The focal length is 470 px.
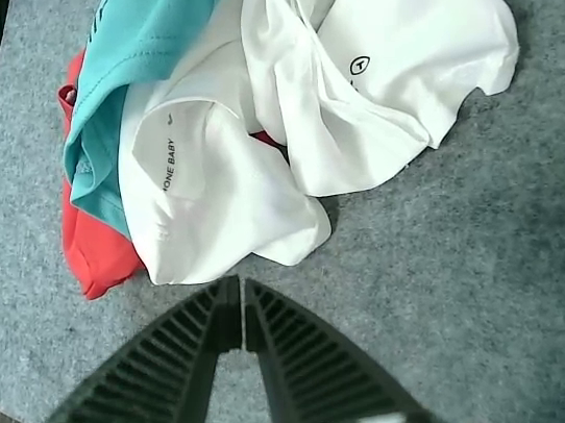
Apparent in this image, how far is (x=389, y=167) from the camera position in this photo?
0.240m

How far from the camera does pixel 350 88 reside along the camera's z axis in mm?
222

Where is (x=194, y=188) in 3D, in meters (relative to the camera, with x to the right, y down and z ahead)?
(-0.041, -0.011, 0.217)

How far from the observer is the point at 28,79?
396mm

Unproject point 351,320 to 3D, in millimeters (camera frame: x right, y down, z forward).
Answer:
(36, 57, 248)

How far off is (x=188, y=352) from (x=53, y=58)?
0.368 meters

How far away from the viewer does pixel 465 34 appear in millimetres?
207

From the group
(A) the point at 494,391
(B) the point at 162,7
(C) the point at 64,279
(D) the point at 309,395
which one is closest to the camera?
(D) the point at 309,395

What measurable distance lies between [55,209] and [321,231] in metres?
0.225

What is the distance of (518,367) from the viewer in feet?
0.695

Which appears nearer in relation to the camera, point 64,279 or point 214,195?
point 214,195

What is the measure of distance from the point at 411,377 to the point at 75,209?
0.718 ft

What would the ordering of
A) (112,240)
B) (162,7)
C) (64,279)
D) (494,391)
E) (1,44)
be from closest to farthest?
(162,7)
(494,391)
(112,240)
(64,279)
(1,44)

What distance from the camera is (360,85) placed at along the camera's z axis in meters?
0.230

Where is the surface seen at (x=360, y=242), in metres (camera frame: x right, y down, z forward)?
(0.041, 0.016, 0.251)

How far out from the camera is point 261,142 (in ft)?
0.813

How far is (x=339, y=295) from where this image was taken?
9.95 inches

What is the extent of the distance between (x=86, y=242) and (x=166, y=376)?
8.05 inches

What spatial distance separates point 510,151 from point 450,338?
0.092m

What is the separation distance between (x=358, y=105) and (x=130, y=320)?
204mm

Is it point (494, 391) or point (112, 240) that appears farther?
point (112, 240)

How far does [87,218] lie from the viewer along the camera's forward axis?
276 mm

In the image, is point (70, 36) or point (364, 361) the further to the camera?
point (70, 36)
